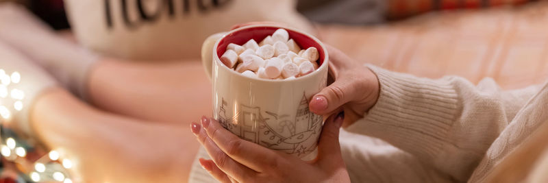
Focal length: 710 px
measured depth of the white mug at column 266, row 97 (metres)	0.538
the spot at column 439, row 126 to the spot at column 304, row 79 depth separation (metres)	0.114
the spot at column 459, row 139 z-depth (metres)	0.652
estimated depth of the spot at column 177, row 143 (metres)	0.789
